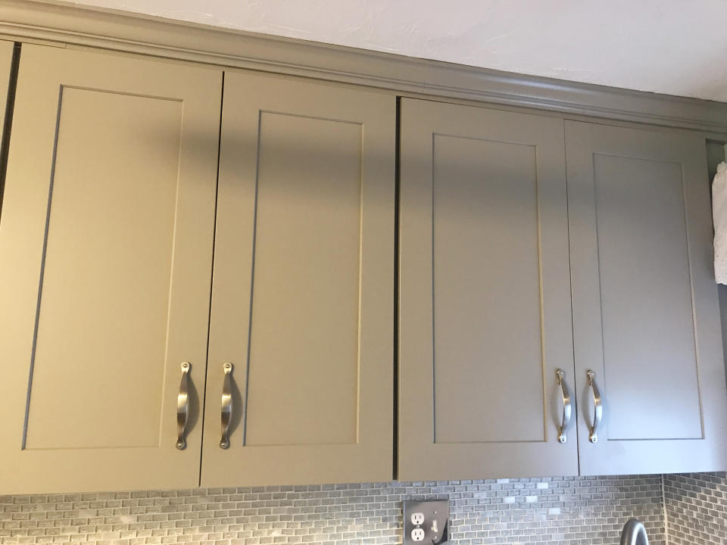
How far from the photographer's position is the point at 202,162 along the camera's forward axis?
1170 mm

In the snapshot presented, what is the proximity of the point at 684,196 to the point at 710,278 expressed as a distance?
0.22 m

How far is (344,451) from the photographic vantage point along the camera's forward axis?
1.15 meters

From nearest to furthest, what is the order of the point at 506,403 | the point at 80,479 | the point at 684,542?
the point at 80,479 → the point at 506,403 → the point at 684,542

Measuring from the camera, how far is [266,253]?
1.18 meters

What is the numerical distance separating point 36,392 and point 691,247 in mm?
1535

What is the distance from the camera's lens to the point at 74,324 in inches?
42.5

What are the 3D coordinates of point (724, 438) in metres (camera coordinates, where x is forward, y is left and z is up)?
(1.37, -0.88, -0.41)

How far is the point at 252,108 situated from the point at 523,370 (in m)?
0.84

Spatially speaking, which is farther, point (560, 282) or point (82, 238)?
point (560, 282)

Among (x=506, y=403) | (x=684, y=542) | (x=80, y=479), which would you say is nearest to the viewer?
(x=80, y=479)

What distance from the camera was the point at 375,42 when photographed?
1.22 metres

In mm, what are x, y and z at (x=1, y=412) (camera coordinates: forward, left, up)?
(1025, 667, -257)

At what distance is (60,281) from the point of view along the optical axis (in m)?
1.08

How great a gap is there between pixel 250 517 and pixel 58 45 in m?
1.16

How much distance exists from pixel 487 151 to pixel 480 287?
0.33m

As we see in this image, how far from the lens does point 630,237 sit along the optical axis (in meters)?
1.39

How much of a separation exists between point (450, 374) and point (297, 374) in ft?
1.11

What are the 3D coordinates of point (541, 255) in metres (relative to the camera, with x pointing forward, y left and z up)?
(1.33, -0.42, 0.04)

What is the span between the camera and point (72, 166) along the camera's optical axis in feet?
3.67

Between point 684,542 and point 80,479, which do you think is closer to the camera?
point 80,479

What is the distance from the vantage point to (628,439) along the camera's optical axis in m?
1.31

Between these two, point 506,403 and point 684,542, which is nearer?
point 506,403
